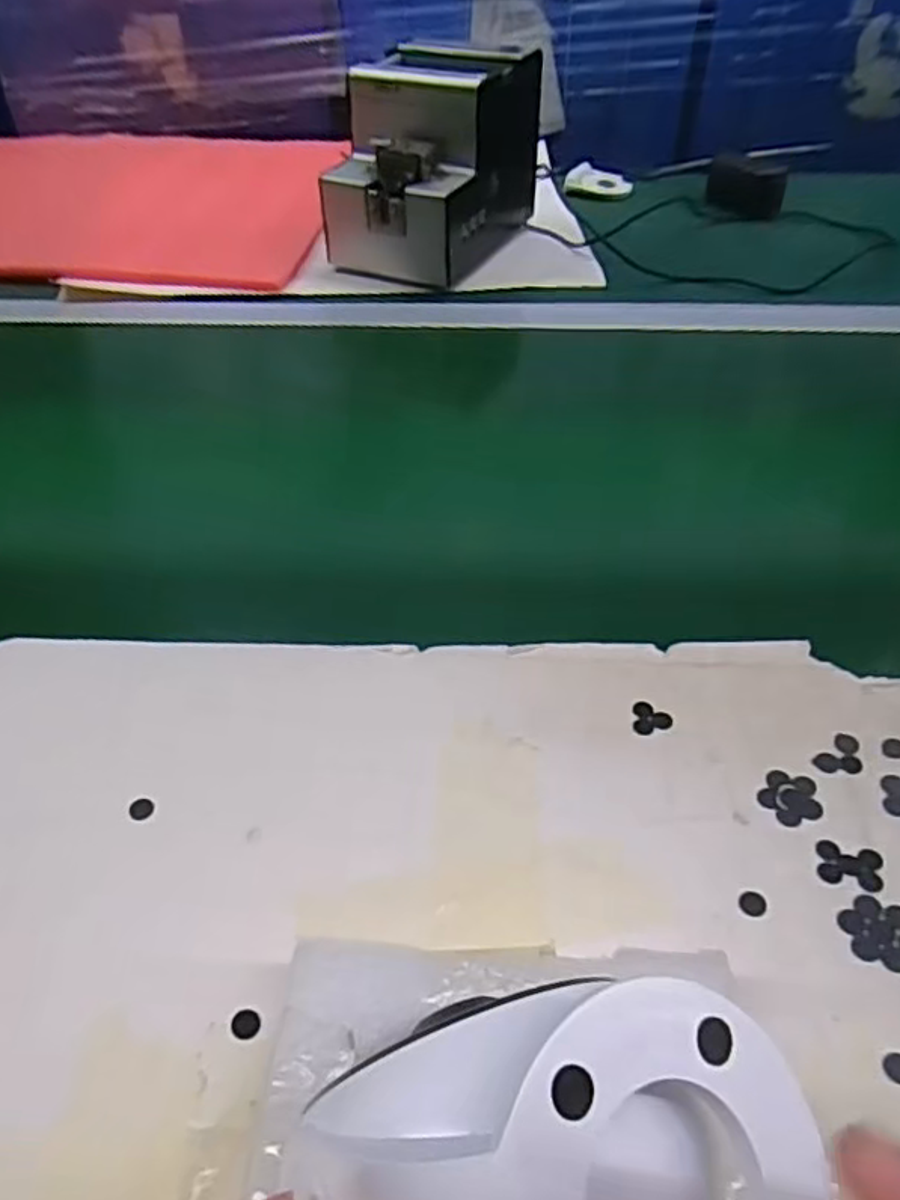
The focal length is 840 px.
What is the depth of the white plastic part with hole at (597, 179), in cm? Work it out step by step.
Endpoints: (564, 177), (633, 186)
Physical size ≈ 7.5 cm
Apparent size = √((633 - 564)² + (186 - 177)²) = 70 px
Depth = focal length · physical size / apparent size = 840 · 7.5 / 70 = 90.0 cm
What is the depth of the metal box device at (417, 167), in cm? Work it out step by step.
Endpoints: (433, 44), (434, 291)
Physical size ≈ 22.0 cm
Apparent size = √((434 - 433)² + (291 - 44)²) = 247 px
Depth = focal length · physical size / apparent size = 840 · 22.0 / 247 = 74.8 cm
